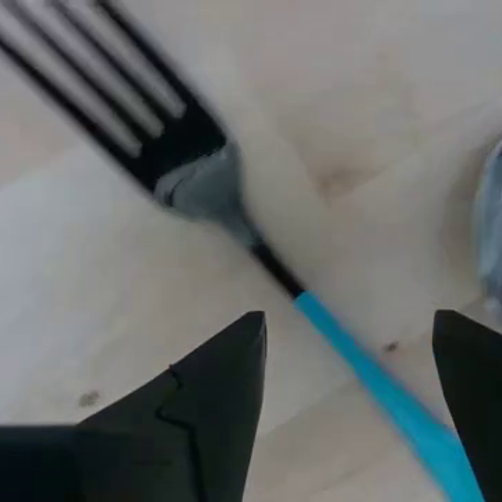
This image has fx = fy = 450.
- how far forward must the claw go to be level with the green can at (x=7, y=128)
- Not in this picture.
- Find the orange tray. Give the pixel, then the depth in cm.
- No orange tray visible.
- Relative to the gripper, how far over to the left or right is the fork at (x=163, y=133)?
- Left: 4.6 centimetres.
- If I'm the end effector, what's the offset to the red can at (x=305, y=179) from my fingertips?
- Can't see any red can.
